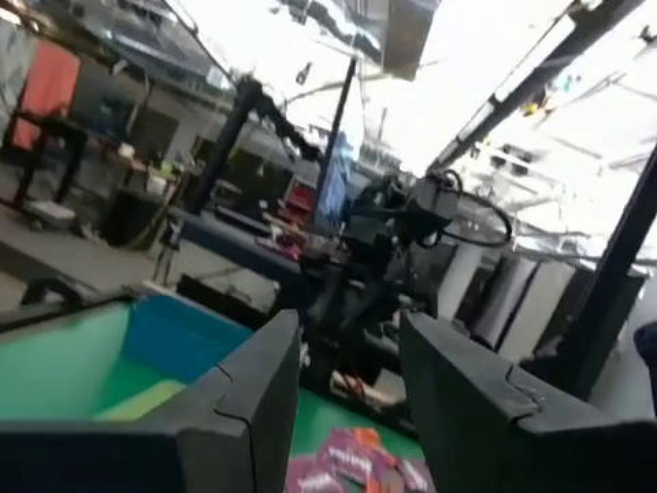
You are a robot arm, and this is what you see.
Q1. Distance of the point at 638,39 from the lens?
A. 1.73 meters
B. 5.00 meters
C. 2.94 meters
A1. C

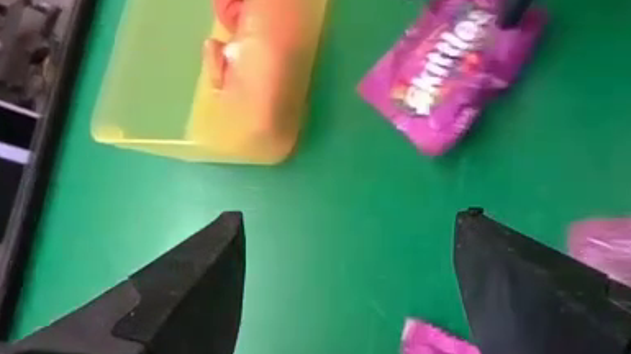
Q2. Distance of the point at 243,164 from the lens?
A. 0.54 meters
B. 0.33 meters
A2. B

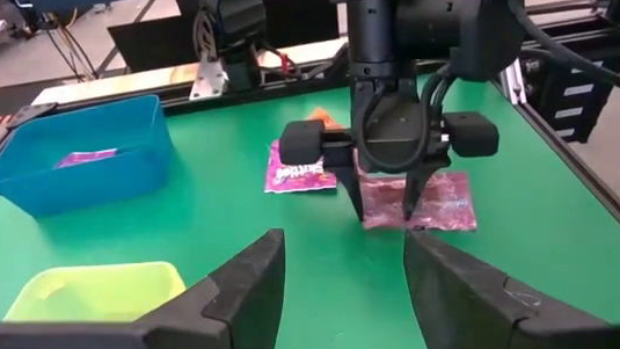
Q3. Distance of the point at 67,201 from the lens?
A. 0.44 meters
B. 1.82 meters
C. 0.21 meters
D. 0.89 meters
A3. A

